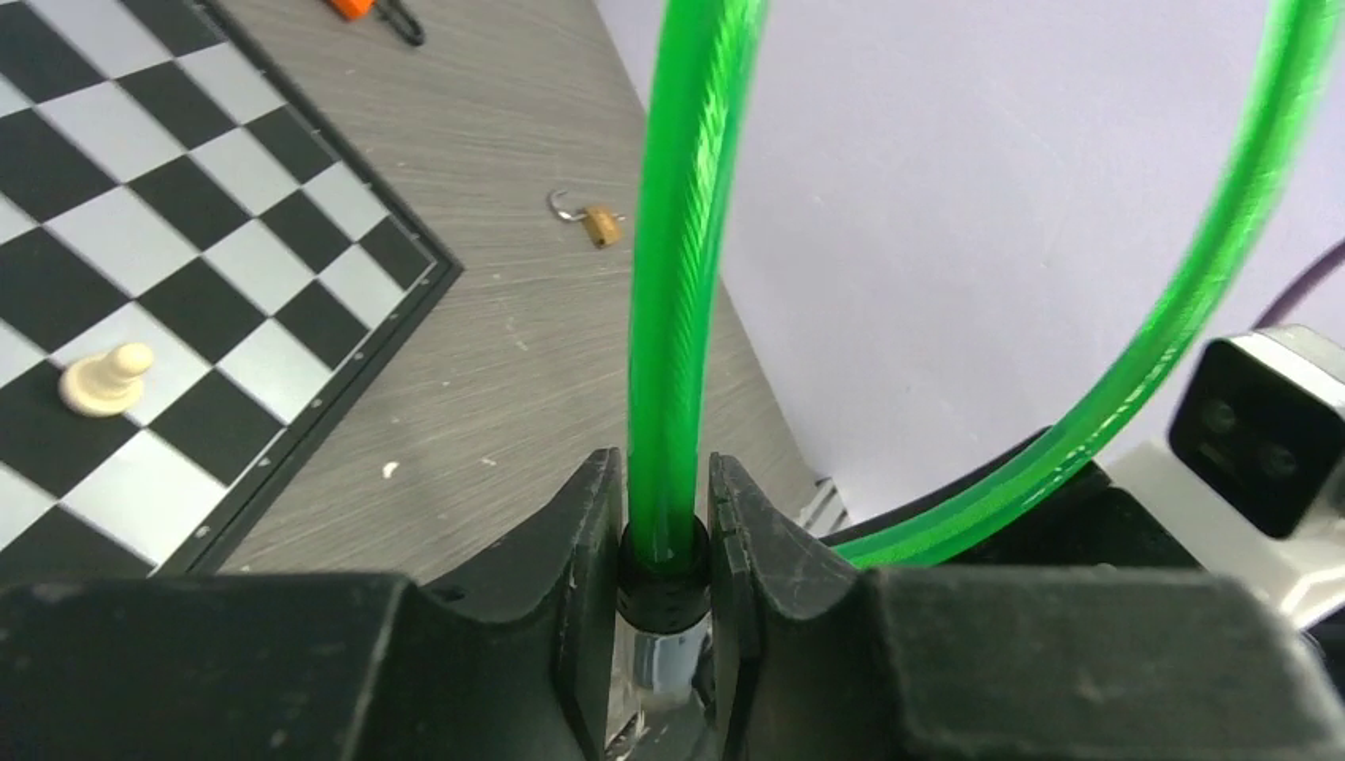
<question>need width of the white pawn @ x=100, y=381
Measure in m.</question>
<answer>About 0.021 metres, judging by the image.</answer>
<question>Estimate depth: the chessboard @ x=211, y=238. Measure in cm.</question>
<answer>Somewhere near 28.9 centimetres.</answer>
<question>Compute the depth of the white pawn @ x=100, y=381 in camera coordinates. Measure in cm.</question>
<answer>Close to 22.5 centimetres.</answer>
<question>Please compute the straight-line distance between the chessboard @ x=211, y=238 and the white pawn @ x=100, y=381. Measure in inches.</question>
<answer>I get 3.5 inches.</answer>
